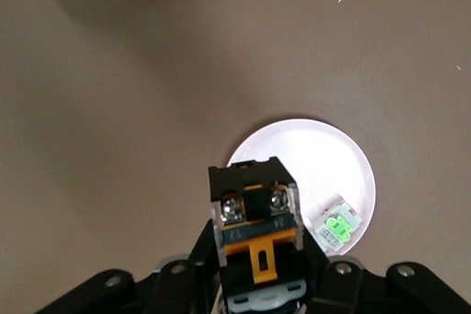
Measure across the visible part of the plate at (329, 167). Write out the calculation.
True size: about 17.3 cm
Opposite edges: (262, 128), (370, 218)
Size in pixels = sqrt((370 - 262)^2 + (218 - 128)^2) = 141 px
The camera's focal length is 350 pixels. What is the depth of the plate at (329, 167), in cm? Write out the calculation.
Distance from the camera = focal length * true size / size in pixels = 350 * 17.3 / 141 = 42.9 cm
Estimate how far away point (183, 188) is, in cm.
43.6
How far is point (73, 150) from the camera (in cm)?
43.0
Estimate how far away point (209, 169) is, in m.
0.141
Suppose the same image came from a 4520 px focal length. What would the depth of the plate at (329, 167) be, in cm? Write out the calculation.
Distance from the camera = focal length * true size / size in pixels = 4520 * 17.3 / 141 = 554.6 cm
